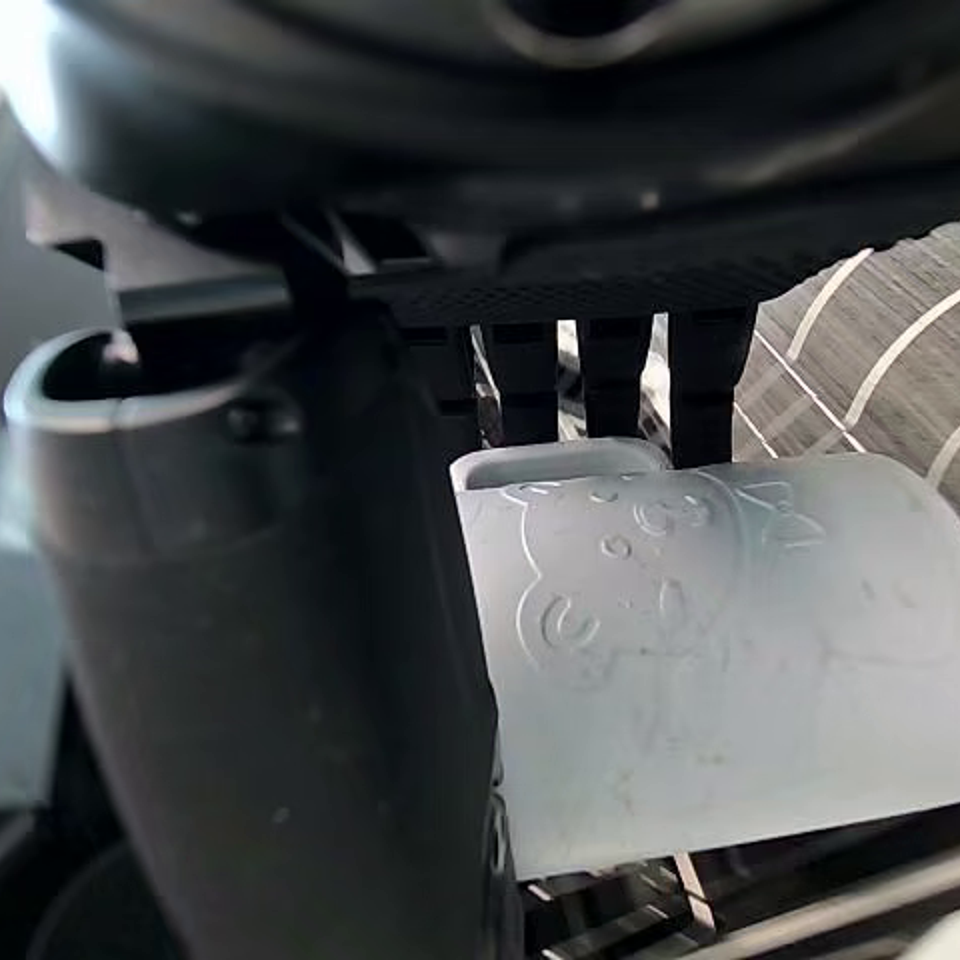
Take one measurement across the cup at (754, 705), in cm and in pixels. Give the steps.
Actual size ≈ 5.7 cm
Edge pixels: (715, 465), (776, 836)
Size in the image = sqrt((776 - 715)^2 + (836 - 465)^2) = 376 px
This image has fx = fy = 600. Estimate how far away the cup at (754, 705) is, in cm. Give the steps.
Distance = focal length * actual size / size in the image = 600 * 5.7 / 376 = 9.1 cm
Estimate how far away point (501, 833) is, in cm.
7.9
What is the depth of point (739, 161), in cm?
4.7
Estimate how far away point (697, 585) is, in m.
0.09
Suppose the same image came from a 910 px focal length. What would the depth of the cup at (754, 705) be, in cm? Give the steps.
Distance = focal length * actual size / size in the image = 910 * 5.7 / 376 = 13.8 cm
